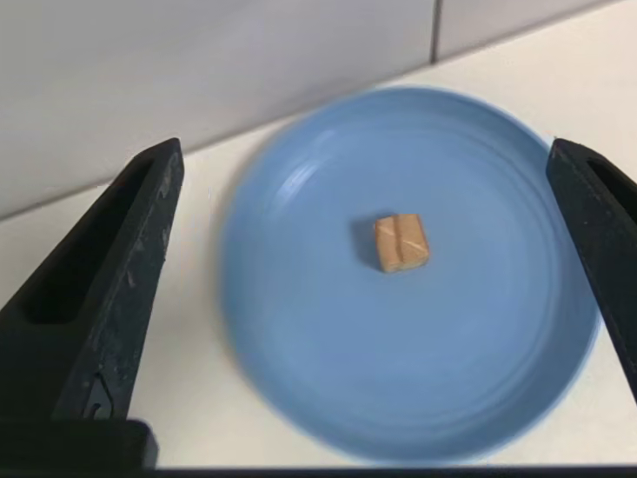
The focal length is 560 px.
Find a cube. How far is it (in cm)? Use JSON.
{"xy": [401, 243], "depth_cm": 31.1}
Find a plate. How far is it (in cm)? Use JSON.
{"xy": [320, 364], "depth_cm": 30.8}
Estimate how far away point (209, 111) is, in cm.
33.8
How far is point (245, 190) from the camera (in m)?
0.34
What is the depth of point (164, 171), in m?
0.11
